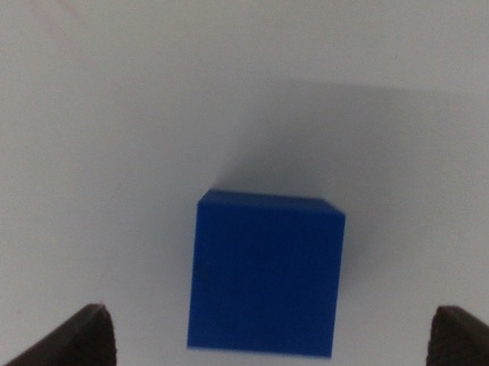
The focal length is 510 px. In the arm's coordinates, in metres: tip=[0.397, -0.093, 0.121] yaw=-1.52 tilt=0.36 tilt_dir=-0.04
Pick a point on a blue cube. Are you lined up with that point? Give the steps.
Blue cube: pixel (267, 273)
Where the gripper would land: (257, 306)
Offset right in the picture ≈ 0.003 m
Offset up in the picture ≈ 0.011 m
Picture right, in the arm's axes = (cos(yaw), sin(yaw)) = (cos(-1.52), sin(-1.52)) = (0.051, -0.999)
Picture up, in the arm's axes = (-sin(yaw), cos(yaw)) = (0.999, 0.051)
Move = offset right × picture right + offset up × picture up = 0.003 × (0.051, -0.999) + 0.011 × (0.999, 0.051) = (0.011, -0.002) m
Goal = tip + move = (0.397, -0.093) + (0.011, -0.002) = (0.408, -0.095) m
Length of the move = √(0.011² + (-0.002)²) = 0.011 m
Lined up (within 0.02 m)? 0.011 < 0.02, so yes
